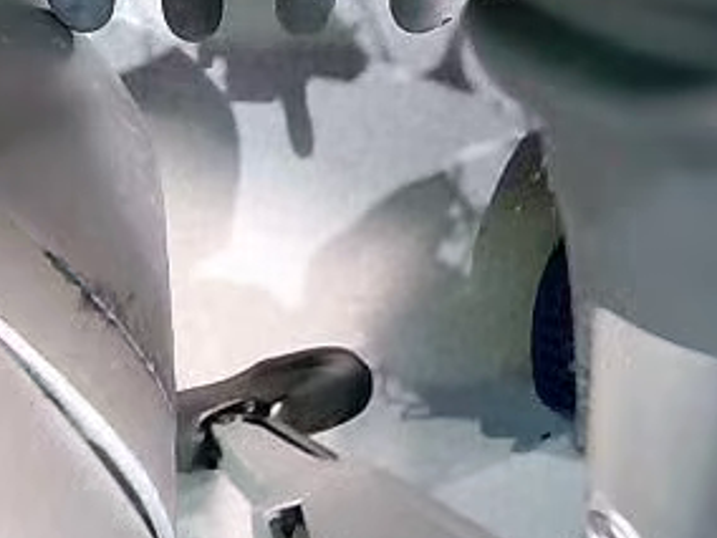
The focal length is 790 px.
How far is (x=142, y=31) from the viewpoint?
598mm

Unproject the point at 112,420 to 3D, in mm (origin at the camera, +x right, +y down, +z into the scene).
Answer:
(-32, 20, 102)

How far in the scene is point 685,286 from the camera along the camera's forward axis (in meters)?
0.074

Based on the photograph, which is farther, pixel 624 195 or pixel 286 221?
pixel 286 221

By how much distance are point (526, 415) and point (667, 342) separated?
72.7 cm

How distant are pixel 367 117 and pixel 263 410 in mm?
260

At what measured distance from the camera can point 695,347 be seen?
79 mm

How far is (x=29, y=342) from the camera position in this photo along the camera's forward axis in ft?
0.306

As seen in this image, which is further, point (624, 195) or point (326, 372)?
point (326, 372)

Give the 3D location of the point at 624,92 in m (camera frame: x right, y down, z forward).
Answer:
(0.020, -0.014, 0.064)

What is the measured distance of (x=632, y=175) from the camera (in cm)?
6.9

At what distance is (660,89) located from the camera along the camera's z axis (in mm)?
63

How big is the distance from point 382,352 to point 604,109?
665 mm

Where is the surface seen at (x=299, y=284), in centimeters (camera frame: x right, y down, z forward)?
(-5.1, 1.4, 68.7)

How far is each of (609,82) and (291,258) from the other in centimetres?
62.0

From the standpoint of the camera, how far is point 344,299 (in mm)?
703

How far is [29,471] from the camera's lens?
0.088 meters

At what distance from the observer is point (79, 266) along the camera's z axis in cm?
11.3

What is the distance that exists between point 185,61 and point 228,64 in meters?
0.035

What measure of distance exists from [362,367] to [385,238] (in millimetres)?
115
